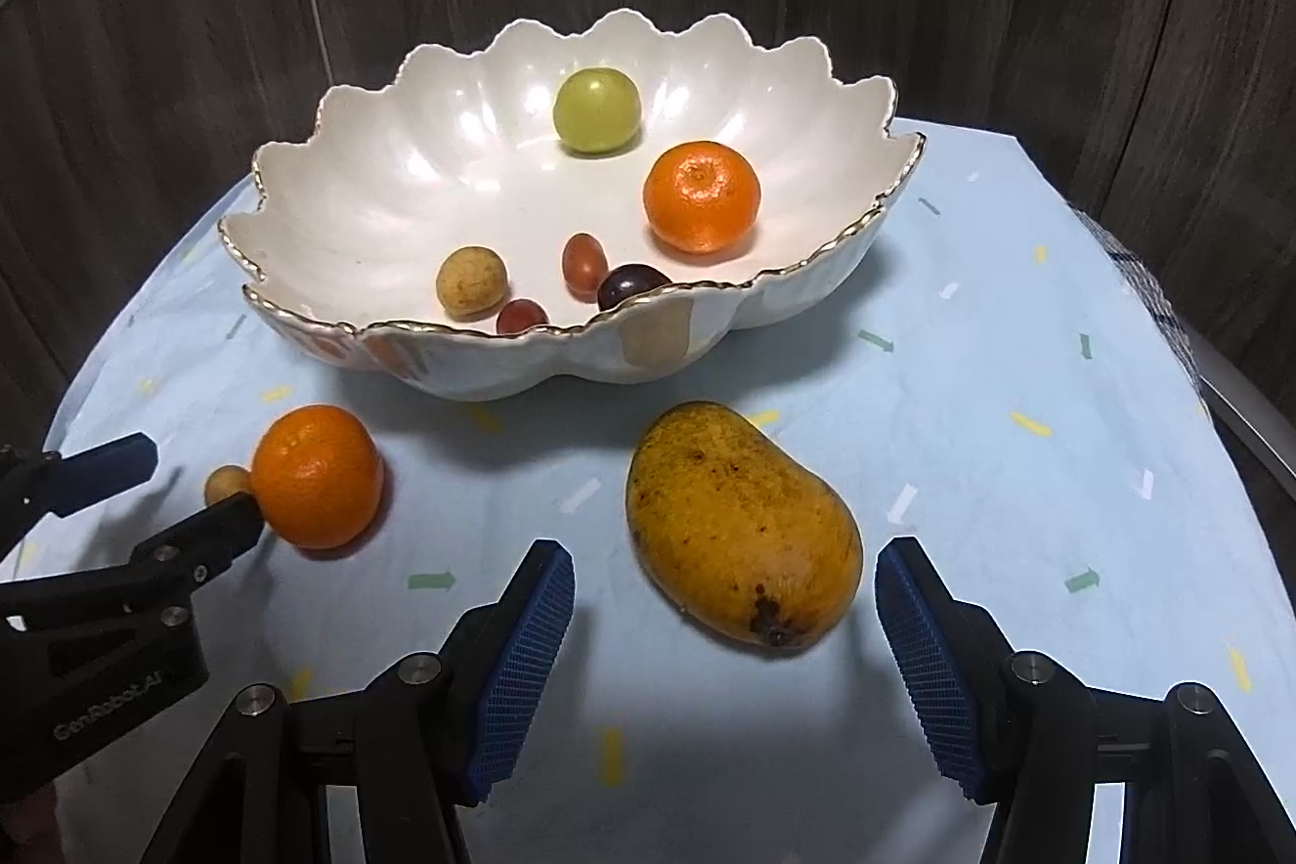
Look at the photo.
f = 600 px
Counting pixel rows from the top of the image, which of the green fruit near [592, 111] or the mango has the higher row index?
The mango.
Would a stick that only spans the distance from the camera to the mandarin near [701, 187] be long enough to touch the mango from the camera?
Yes.
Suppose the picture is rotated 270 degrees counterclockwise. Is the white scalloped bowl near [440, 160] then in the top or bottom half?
Top.
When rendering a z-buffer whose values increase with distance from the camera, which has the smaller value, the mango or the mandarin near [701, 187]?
The mango.
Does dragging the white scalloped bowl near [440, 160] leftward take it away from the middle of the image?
Yes.
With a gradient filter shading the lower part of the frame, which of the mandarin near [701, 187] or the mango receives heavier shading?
The mango.
